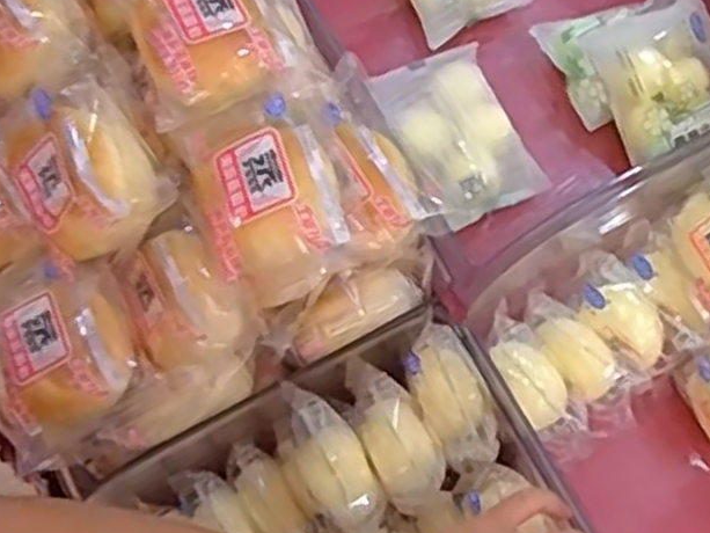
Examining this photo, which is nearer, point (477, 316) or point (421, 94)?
point (477, 316)

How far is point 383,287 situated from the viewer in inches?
23.20

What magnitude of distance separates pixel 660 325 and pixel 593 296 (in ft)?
0.148

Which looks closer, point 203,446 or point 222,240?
point 222,240

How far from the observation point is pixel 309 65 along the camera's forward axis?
53.2 cm

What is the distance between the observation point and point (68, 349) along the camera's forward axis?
520 millimetres

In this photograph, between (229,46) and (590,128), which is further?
(590,128)

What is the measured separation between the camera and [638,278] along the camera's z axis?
573mm

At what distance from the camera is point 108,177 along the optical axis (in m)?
0.476

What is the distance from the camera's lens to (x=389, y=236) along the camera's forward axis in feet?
1.772

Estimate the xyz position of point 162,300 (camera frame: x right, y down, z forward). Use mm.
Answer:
(-106, 19, 520)

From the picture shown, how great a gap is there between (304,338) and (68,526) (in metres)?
0.183

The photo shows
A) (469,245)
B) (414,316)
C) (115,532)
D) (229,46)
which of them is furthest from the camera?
(469,245)

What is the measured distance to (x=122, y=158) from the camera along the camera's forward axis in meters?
0.485

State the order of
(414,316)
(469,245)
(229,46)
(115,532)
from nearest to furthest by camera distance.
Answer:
(115,532) → (229,46) → (414,316) → (469,245)

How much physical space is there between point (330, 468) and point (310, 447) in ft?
0.074

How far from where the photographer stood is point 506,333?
56.0cm

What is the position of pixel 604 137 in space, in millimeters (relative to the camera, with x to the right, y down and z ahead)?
(187, -97, 687)

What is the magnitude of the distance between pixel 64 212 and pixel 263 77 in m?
0.129

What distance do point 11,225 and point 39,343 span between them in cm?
7.8

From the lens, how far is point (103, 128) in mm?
485

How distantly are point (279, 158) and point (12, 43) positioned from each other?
6.73 inches

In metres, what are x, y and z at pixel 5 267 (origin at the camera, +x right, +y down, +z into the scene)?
(-0.206, 0.000, 0.557)
